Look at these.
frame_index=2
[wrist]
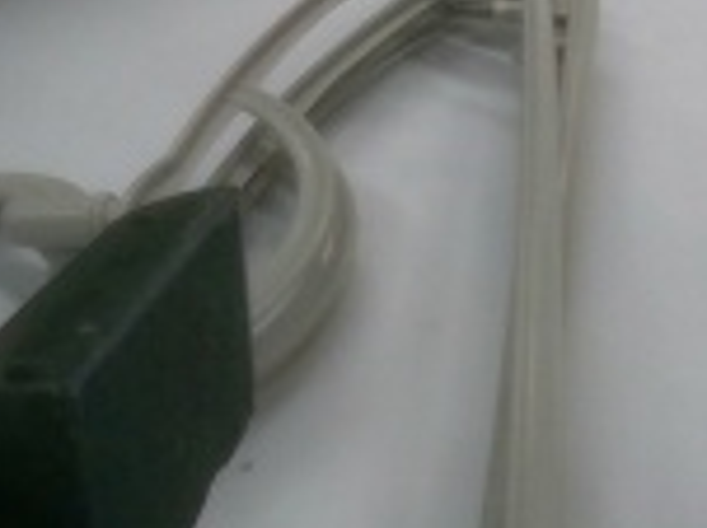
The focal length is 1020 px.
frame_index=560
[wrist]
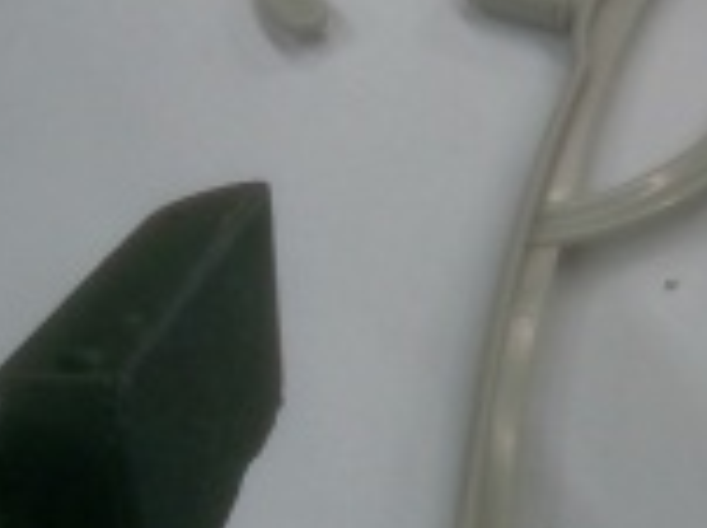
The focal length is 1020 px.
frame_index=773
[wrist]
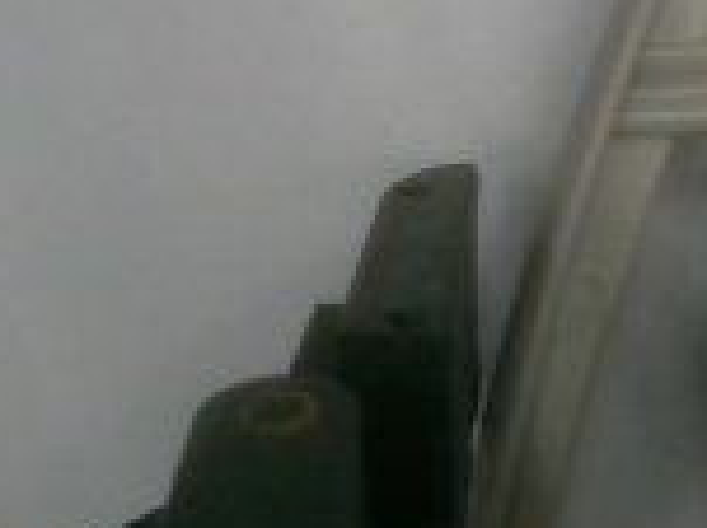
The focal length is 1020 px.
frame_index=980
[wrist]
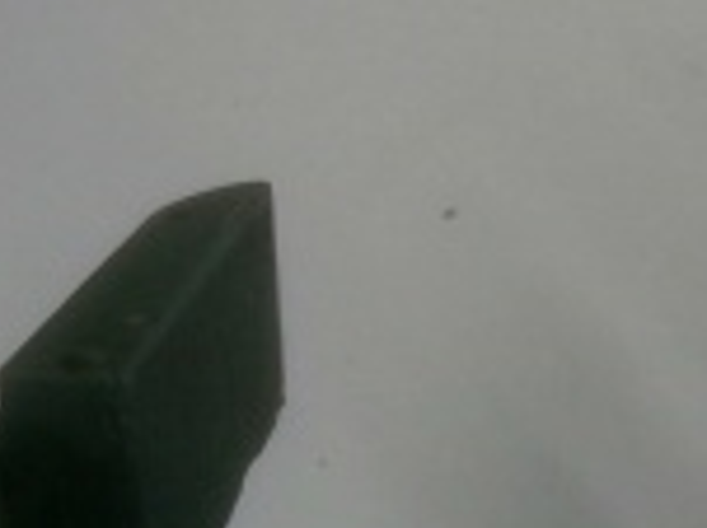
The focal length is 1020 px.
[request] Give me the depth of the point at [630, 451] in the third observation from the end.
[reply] About 18.3 centimetres from the camera.
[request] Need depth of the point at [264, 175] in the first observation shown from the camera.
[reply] The depth is 31.3 centimetres.
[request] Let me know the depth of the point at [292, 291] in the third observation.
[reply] Roughly 11.7 centimetres.
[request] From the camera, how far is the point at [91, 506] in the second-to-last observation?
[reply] Looks like 12.1 centimetres.
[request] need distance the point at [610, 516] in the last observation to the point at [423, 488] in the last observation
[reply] 3.2 centimetres
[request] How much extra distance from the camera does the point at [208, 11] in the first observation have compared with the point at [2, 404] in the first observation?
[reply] My estimate is 34.0 centimetres.
